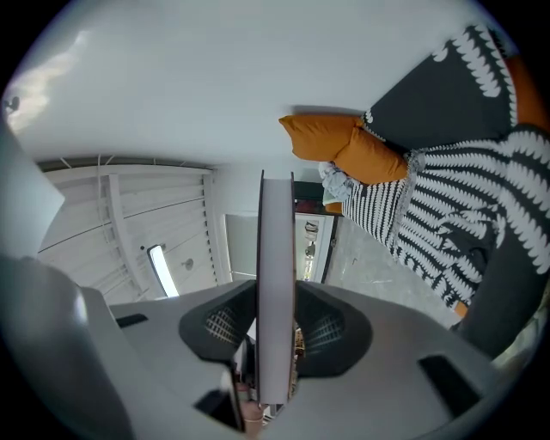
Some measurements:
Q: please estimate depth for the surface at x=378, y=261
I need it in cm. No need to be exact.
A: about 109 cm
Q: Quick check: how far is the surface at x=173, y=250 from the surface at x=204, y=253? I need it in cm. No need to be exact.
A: about 96 cm
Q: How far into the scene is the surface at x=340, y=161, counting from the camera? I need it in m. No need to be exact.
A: about 0.71 m
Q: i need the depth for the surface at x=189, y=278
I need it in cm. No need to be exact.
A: about 222 cm
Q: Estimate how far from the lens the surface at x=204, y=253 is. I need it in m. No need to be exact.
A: about 2.77 m
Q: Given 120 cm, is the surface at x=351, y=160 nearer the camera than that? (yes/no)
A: yes
